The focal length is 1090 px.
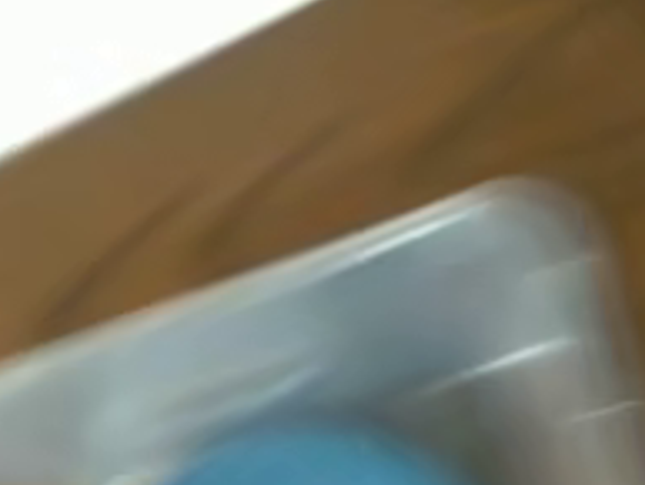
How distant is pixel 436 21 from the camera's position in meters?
0.483

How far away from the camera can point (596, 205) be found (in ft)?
1.411

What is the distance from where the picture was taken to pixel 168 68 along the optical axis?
530 millimetres

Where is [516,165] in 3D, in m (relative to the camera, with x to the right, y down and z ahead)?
(0.081, -0.031, 0.450)

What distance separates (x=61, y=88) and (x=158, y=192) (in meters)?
0.067

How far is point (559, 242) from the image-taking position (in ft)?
1.418

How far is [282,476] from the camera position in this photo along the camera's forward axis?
0.388 m

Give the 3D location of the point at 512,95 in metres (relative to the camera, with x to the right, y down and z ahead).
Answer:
(0.081, -0.061, 0.459)

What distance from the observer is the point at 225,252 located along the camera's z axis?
1.630 ft

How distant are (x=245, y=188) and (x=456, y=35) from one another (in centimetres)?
11.7

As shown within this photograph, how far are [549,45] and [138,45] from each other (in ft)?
0.608

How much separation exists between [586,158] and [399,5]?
116mm

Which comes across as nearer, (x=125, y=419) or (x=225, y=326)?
(x=225, y=326)

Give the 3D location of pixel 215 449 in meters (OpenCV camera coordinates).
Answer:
(-0.037, 0.072, 0.374)

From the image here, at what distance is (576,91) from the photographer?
447 millimetres

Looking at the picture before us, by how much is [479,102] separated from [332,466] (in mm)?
173

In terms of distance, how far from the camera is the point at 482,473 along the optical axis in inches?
16.18

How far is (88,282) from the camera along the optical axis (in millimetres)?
523

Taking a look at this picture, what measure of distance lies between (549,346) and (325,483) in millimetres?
102
